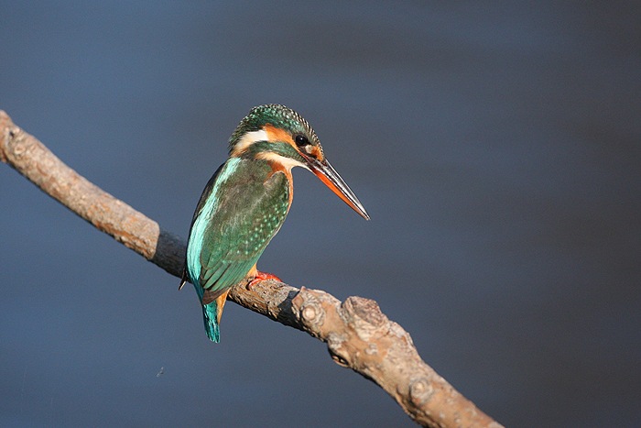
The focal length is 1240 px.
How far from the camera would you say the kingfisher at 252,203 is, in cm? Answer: ~57.6cm
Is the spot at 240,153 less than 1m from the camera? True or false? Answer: true
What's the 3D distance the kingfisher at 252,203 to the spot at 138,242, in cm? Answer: ~6.0cm
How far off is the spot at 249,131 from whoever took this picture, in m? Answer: ~0.608m
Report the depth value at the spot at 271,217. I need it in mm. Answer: ~583mm
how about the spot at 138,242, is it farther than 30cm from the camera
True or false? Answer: true
